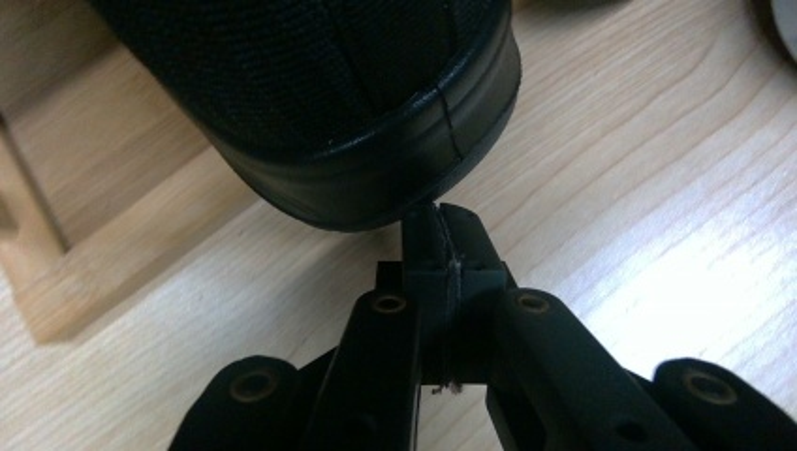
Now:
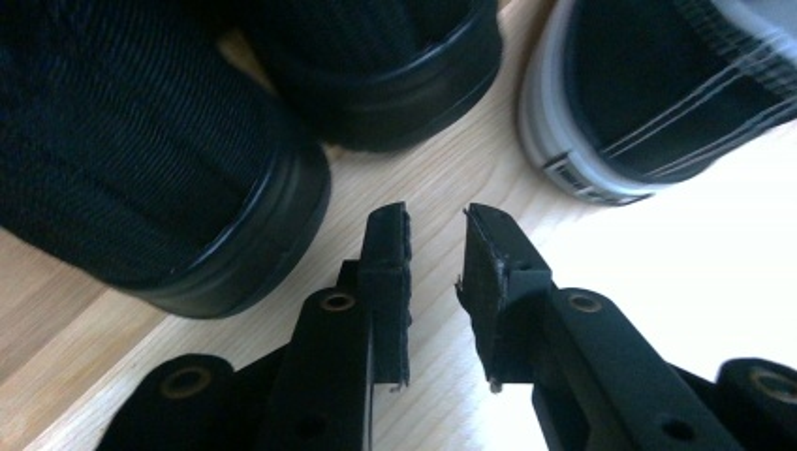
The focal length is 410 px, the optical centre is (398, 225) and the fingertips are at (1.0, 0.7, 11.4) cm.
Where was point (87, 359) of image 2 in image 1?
[196, 213]
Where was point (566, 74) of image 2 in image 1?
out of view
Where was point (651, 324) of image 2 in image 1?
out of view
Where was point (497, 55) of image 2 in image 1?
out of view
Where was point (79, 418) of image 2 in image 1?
[179, 280]
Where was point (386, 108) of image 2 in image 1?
out of view
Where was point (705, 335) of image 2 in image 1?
out of view
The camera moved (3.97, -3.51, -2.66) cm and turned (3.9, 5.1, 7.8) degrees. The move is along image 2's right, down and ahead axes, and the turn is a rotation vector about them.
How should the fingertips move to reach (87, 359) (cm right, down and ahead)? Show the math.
Same point in image 1: (196, 213)
Lens distortion: small
Corrected for the turn = (196, 213) rotated by (-3.9, -5.1, -7.8) degrees = (150, 273)
Disparity in y = 273 − 359 = -86 px
Pixels from centre = 273 − 225 = 48 px
Depth = (focal length × move down − pixels from centre × move ahead) ÷ disparity = (410 × (-3.51) − 48 × (-2.66)) ÷ (-86) = (-1439.1 − (-127.68)) ÷ (-86) = -1311.42 ÷ (-86) = 15.2 cm
Right of the camera ≈ -11.7 cm
Down from the camera ≈ 5.0 cm
From the fingertips = (right, down, depth) − fingertips = (-11.7, 5.0, 15.2) − (1.0, 0.7, 11.4) = (-12.7, 4.3, 3.8) cm
Would closing now pinch that exact spot? no
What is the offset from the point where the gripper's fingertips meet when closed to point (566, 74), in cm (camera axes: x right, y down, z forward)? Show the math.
Same point in image 1: out of view, so can't triangulate
Estimated depth ≈ 12.9 cm
Right of the camera = (x − centre x) × depth ÷ focal length = (566 − 398) × 12.9 ÷ 410 = 5.3 cm
Down from the camera = (y − centre y) × depth ÷ focal length = (74 − 225) × 12.9 ÷ 410 = -4.8 cm
From the fingertips = (right, down, depth) − fingertips = (5.3, -4.8, 12.9) − (1.0, 0.7, 11.4) = (4.3, -5.5, 1.5) cm
Would closing now pinch that exact spot? no
